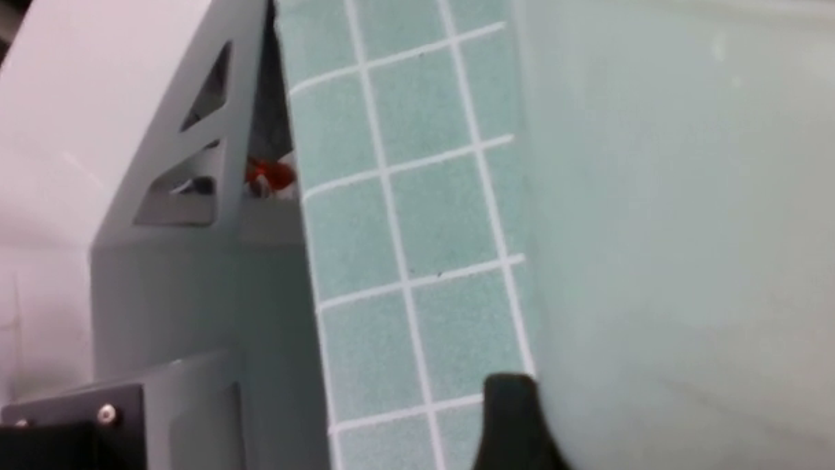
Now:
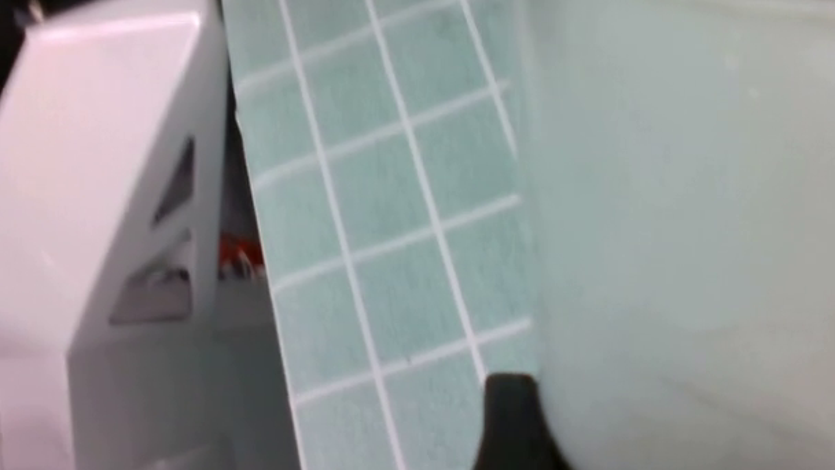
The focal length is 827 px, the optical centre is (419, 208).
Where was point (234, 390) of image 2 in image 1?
[248, 304]
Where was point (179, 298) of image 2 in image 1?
[204, 206]
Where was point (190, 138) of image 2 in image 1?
[226, 43]
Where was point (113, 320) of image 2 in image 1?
[137, 221]
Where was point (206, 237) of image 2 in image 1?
[233, 147]
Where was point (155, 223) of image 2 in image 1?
[186, 128]
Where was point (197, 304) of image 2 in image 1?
[218, 215]
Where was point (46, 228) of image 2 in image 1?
[77, 123]
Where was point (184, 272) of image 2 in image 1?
[211, 182]
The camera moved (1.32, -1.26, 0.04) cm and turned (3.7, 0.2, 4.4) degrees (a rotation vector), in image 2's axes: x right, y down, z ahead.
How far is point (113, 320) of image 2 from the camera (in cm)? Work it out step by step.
In image 1: (137, 221)
Lens distortion: small
Corrected for the turn = (137, 221) rotated by (-3.7, -0.2, -4.4) degrees = (137, 296)
Parallax in x = 137 − 113 = 24 px
Pixels from centre = 137 − 419 = -282 px
Depth = (focal length × move right − pixels from centre × move ahead) / parallax = (827 × 1.32 − (-282) × 0.04) / 24 = (1091.64 − (-11.28)) / 24 = 1102.92 / 24 = 46.0 cm
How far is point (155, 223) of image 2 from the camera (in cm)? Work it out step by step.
In image 1: (186, 128)
Lens distortion: small
Corrected for the turn = (186, 128) rotated by (-3.7, -0.2, -4.4) degrees = (180, 200)
Parallax in x = 180 − 155 = 25 px
Pixels from centre = 180 − 419 = -239 px
Depth = (focal length × move right − pixels from centre × move ahead) / parallax = (827 × 1.32 − (-239) × 0.04) / 25 = (1091.64 − (-9.56)) / 25 = 1101.2 / 25 = 44.0 cm
